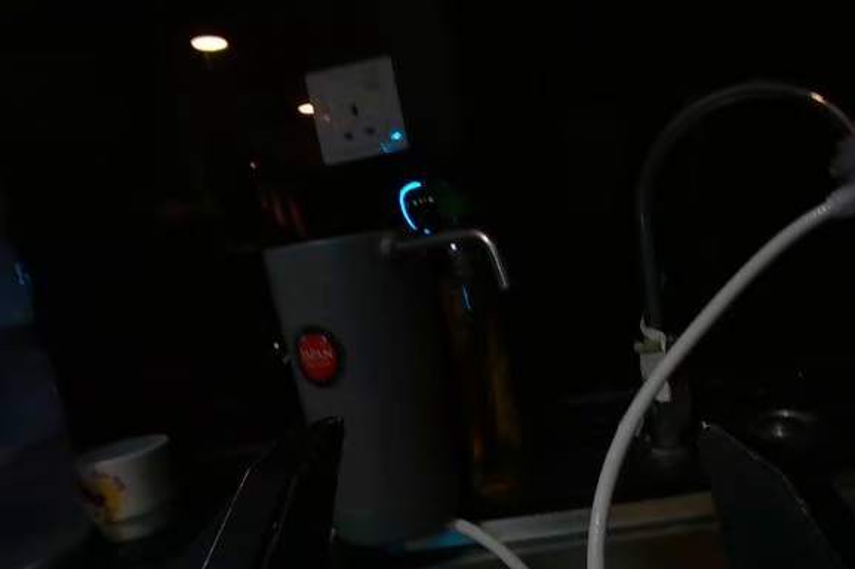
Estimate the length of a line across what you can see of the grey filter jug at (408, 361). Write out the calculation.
True span ≈ 23.6 cm
Endpoints: (376, 233), (448, 519)
Span in the image = √((448 - 376)² + (519 - 233)²) = 295 px
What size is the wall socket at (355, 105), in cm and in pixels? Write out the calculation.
True span ≈ 7.9 cm
Endpoints: (347, 65), (366, 155)
Span in the image = √((366 - 347)² + (155 - 65)²) = 92 px
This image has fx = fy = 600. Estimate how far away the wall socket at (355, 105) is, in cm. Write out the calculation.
Depth = focal length × true span / span in the image = 600 × 7.9 / 92 = 51.5 cm
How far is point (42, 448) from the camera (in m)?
0.516
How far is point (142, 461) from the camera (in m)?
0.550
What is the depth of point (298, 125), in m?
0.548
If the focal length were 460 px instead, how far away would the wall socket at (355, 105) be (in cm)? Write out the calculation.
Depth = focal length × true span / span in the image = 460 × 7.9 / 92 = 39.5 cm
